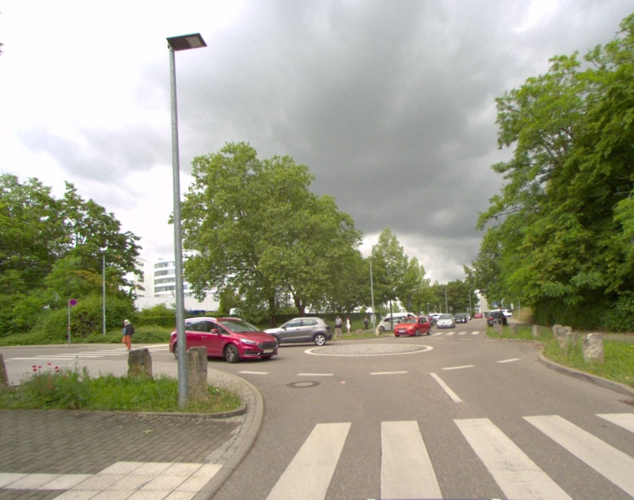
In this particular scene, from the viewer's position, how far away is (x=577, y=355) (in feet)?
28.5

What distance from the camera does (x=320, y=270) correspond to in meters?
31.6

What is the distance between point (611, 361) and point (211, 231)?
31.9 meters

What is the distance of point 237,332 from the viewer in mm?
15243

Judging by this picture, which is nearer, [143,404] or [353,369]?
[143,404]

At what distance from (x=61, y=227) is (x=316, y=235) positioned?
25.7m

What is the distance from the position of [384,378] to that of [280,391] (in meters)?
2.62

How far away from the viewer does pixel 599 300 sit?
1673cm

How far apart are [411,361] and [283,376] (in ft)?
13.9

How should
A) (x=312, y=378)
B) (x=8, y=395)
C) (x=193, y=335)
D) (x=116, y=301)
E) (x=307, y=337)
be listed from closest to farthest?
(x=8, y=395) → (x=312, y=378) → (x=193, y=335) → (x=307, y=337) → (x=116, y=301)

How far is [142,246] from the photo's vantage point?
1723 inches

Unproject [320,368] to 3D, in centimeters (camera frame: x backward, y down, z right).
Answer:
(-1154, 381, 14)

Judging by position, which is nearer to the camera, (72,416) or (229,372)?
(72,416)

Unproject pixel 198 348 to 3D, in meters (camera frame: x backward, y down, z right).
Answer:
(-14.17, 3.71, -4.32)

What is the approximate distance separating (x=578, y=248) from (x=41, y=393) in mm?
19419

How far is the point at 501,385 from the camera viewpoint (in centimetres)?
690

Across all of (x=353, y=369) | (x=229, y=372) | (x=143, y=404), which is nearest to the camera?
(x=143, y=404)

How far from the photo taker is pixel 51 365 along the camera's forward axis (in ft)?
49.8

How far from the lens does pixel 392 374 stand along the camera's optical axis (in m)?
9.39

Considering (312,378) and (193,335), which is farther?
(193,335)

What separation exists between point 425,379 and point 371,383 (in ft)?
4.38

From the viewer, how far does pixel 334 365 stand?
40.7 feet

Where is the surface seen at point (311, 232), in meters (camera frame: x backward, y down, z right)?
(-33.84, -1.38, -0.20)
